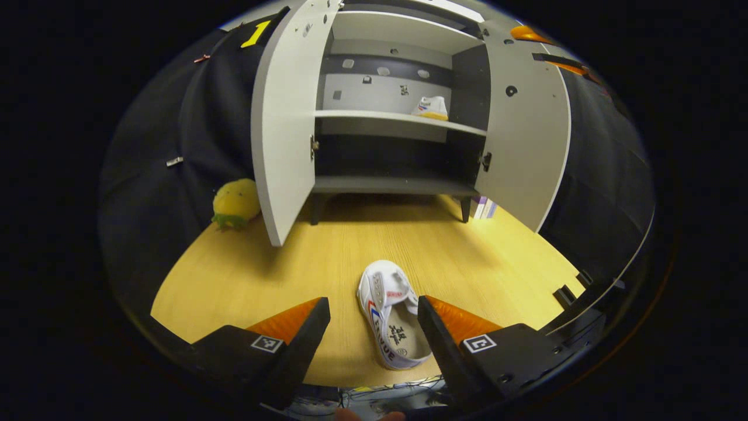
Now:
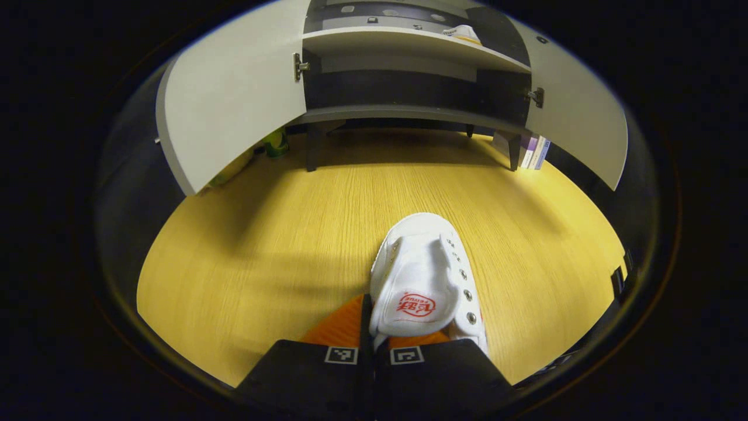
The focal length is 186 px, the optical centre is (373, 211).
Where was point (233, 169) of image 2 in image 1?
[252, 214]
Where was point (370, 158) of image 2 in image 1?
[356, 217]
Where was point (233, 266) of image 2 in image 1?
[266, 286]
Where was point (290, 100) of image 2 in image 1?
[308, 177]
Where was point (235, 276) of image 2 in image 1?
[268, 292]
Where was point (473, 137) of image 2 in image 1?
[438, 195]
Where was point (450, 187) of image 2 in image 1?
[410, 239]
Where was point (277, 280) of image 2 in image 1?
[300, 294]
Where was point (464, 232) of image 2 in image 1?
[415, 269]
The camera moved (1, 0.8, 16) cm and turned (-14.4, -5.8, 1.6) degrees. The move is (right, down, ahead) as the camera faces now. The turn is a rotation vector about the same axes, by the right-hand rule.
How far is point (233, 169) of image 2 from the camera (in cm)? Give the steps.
Match in image 1: (252, 214)
Lens distortion: too large to triangulate
Depth by eye ≈ 32.6 cm
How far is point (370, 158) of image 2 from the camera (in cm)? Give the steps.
Match in image 1: (356, 217)
Lens distortion: too large to triangulate
Depth by eye ≈ 38.3 cm
